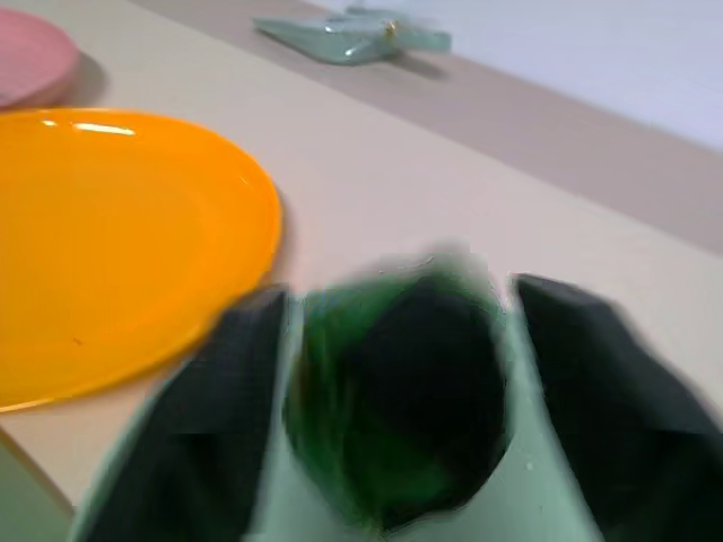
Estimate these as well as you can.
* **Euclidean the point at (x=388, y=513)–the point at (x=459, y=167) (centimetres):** 27.6
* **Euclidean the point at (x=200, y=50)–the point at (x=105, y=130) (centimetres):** 18.4
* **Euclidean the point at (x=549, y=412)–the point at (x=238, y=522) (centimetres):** 5.9
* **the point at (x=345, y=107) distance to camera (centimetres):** 36.7
